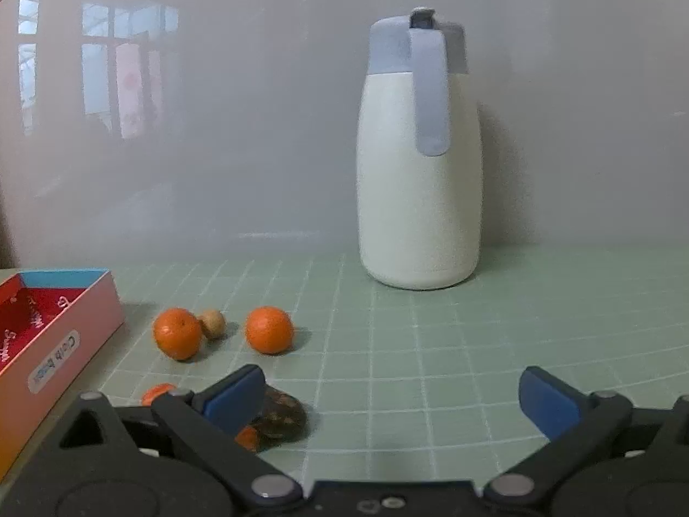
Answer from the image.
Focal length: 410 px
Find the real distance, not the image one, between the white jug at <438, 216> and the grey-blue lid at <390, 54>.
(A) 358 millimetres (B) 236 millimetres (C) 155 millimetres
C
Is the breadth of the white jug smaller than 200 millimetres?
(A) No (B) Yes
B
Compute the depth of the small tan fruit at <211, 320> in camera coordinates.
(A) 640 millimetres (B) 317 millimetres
B
